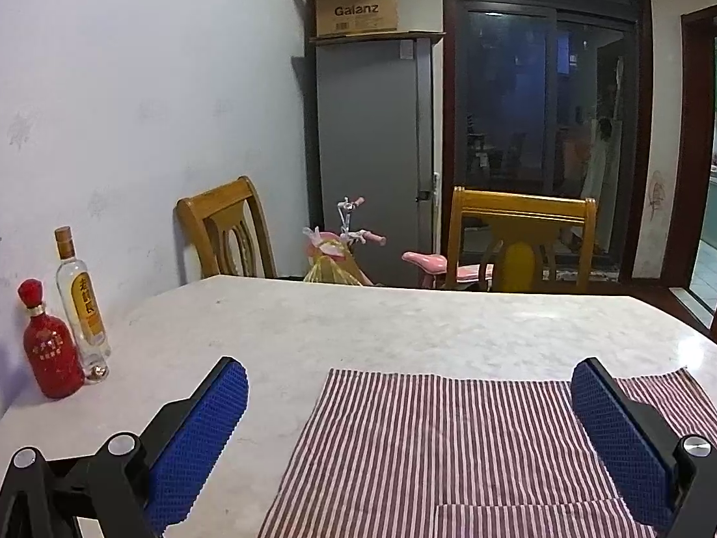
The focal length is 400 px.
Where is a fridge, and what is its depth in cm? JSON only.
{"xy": [375, 87], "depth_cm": 185.9}
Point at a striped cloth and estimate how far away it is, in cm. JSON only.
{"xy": [425, 495], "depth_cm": 38.9}
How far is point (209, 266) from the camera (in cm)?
104.5
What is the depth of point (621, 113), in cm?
261.9
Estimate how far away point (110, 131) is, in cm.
69.1
